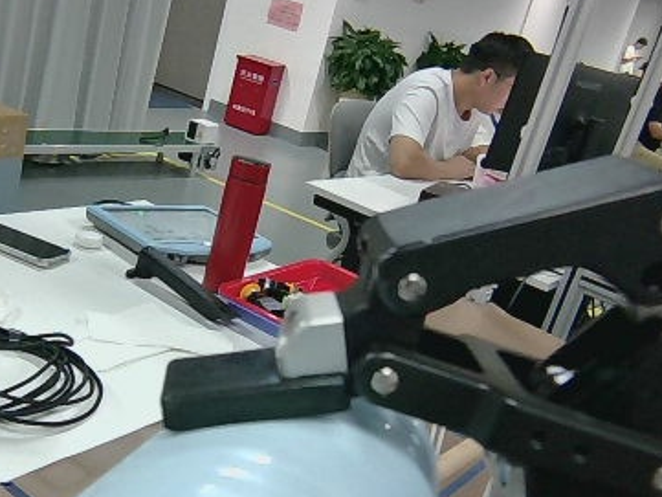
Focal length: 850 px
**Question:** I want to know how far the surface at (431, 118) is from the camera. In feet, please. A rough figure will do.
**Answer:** 9 feet

